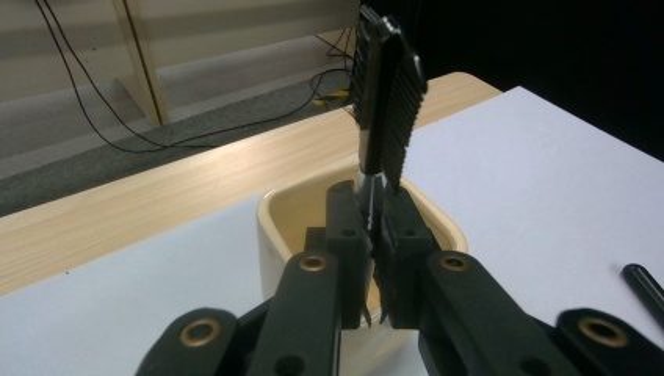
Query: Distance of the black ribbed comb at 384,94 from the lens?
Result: 3.0 in
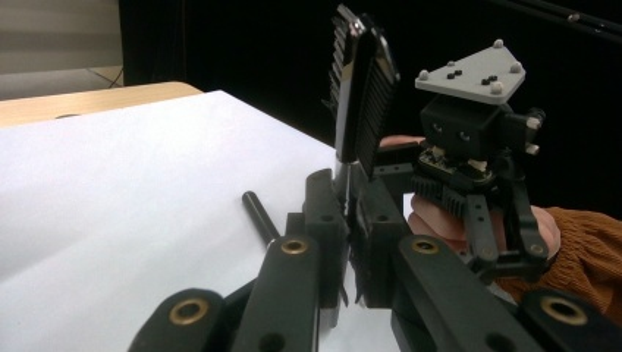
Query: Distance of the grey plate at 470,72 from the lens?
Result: 7.9 in
